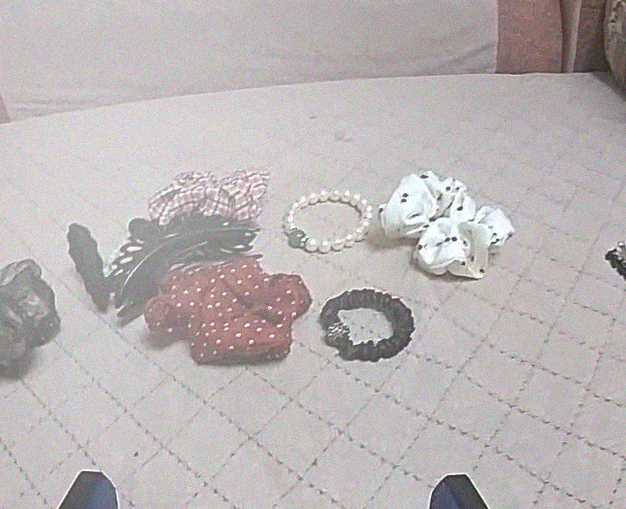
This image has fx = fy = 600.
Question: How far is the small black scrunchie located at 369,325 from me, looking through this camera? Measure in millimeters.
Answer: The camera is 358 mm from the small black scrunchie located at 369,325.

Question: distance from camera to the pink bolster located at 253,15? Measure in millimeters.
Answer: I'd estimate 659 mm.

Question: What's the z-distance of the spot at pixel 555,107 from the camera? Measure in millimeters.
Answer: I'd estimate 605 mm.

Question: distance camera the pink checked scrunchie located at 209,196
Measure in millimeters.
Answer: It's about 396 mm away.

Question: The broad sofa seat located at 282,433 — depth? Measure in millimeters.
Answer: I'd say 295 mm.

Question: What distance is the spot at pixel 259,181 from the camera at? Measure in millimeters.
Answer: Looks like 441 mm.

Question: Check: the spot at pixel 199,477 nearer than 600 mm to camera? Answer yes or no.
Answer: yes

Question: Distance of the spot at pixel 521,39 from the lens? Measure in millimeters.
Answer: I'd say 684 mm.

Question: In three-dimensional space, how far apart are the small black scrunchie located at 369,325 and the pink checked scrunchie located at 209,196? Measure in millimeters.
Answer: Best guess: 138 mm.

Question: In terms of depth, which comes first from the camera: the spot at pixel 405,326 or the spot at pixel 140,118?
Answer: Going with the spot at pixel 405,326.

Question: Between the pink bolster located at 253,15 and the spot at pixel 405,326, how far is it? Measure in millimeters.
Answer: I get 469 mm.

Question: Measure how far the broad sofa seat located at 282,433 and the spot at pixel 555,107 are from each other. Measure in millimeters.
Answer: The distance is about 491 mm.

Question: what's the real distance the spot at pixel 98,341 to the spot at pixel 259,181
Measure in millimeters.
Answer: About 167 mm.

